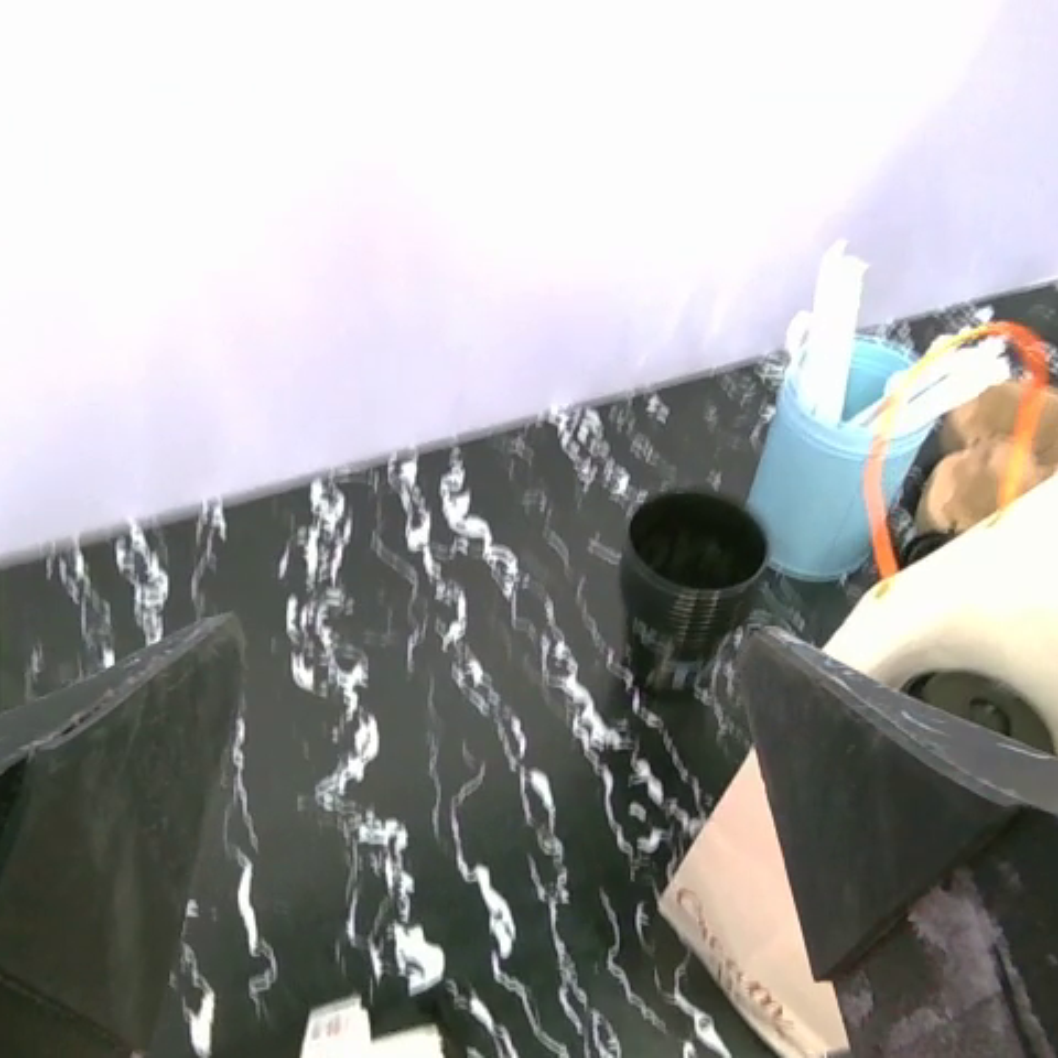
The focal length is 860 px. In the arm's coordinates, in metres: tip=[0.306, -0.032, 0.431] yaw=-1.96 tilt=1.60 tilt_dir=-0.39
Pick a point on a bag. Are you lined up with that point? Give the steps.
Bag: at (1032, 596)
Spot straight below the gripper: below the picture
Gap right in the picture ≈ 0.270 m
Gap up in the picture ≈ 0.191 m
Picture right, in the arm's axes = (cos(yaw), sin(yaw)) = (cos(-1.96), sin(-1.96)) = (-0.379, -0.925)
Picture up, in the arm's axes = (-sin(yaw), cos(yaw)) = (0.925, -0.379)
Move = gap right × picture right + gap up × picture up = 0.270 × (-0.379, -0.925) + 0.191 × (0.925, -0.379) = (0.074, -0.322) m
New position = tip + move = (0.306, -0.032) + (0.074, -0.322) = (0.380, -0.354) m
Length of the move = √(0.074² + (-0.322)²) = 0.330 m
Lined up (within 0.02 m)? 0.330 ≥ 0.02, so no
